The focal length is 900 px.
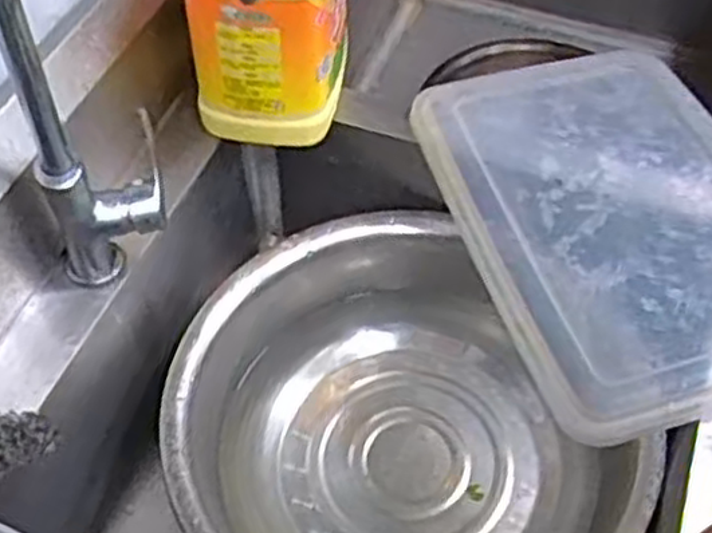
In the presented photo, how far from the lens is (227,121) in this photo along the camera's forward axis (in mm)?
928

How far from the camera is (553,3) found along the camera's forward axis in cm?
145.7

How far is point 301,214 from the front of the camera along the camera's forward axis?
1053 mm

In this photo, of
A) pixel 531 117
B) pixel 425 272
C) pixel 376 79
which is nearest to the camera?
pixel 531 117

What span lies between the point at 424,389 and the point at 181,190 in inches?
13.92

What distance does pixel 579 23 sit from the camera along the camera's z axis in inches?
58.37

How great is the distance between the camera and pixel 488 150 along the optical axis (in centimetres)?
91.3

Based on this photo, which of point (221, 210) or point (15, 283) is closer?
point (15, 283)

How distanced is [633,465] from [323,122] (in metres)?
0.466

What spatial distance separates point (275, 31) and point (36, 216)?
265 mm

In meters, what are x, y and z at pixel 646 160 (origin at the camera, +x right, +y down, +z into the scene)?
(0.293, -0.107, 0.900)

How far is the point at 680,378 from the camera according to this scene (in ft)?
2.440

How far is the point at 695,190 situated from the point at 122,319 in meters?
0.564

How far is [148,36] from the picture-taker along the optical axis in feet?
3.121

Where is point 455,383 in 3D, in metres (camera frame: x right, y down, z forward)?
(0.115, 0.136, 1.036)

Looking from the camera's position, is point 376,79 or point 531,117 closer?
point 531,117

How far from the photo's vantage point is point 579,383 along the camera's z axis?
2.447 feet

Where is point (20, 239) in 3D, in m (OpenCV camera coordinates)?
(-0.292, -0.024, 0.799)

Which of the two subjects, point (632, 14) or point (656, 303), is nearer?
point (656, 303)

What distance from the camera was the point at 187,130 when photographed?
3.194 ft

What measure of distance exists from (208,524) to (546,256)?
1.280ft

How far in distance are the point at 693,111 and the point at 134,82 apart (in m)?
0.586

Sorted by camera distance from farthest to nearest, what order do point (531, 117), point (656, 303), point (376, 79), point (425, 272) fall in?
point (376, 79) → point (425, 272) → point (531, 117) → point (656, 303)
